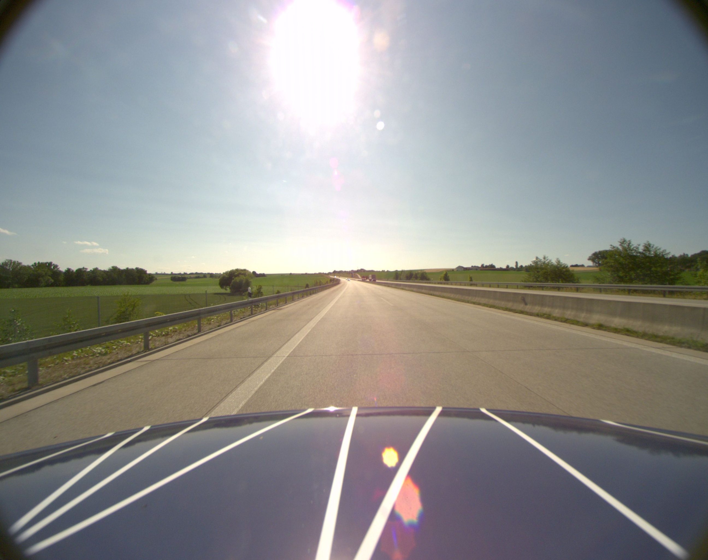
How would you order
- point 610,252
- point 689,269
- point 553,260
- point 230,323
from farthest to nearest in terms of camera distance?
point 553,260 → point 610,252 → point 689,269 → point 230,323

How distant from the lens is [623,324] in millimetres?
6365

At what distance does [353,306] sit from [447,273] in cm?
5652

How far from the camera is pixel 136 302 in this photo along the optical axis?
2635 cm

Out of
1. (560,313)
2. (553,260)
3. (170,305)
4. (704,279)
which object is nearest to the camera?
(560,313)

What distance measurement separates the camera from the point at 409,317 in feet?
34.4

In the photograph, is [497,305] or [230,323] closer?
[230,323]

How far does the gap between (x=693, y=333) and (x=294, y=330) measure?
31.3 ft

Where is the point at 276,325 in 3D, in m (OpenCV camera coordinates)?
(-3.05, 1.63, 9.56)

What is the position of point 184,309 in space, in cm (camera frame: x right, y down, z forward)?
(-4021, 624, 5844)

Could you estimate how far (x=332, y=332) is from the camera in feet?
25.8

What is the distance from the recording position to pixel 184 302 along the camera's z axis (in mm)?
71259

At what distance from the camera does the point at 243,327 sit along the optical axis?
30.9 feet

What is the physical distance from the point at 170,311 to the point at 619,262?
73.2 m

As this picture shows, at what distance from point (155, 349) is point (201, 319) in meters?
1.57

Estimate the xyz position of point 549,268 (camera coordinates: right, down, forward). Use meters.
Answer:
(23.79, -1.70, 30.55)

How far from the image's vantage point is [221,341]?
7.17 meters

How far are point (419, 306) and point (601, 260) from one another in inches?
907

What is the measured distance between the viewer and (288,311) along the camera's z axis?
1366cm

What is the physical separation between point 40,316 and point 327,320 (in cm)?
6908

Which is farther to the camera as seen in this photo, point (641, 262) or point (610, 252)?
point (610, 252)

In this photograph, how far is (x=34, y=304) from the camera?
68923 millimetres

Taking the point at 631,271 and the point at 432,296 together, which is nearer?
the point at 432,296
